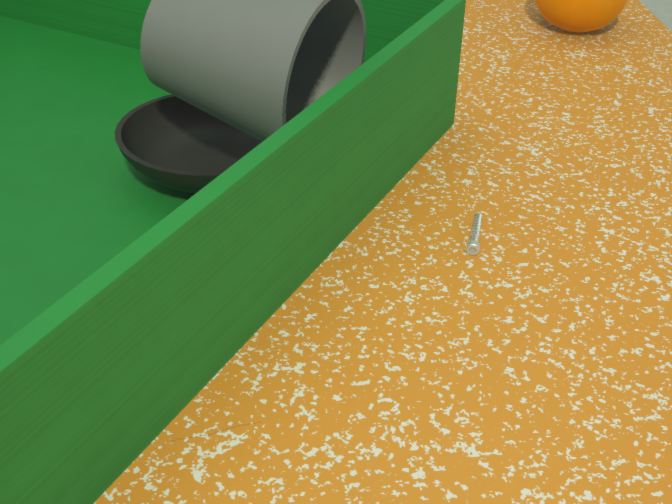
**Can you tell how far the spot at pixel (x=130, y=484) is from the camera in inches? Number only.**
12.9

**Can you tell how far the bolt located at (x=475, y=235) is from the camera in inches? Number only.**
17.8

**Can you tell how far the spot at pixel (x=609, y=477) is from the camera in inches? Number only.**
13.2

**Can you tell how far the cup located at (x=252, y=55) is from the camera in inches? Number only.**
16.6

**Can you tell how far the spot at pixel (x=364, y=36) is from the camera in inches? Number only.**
18.7

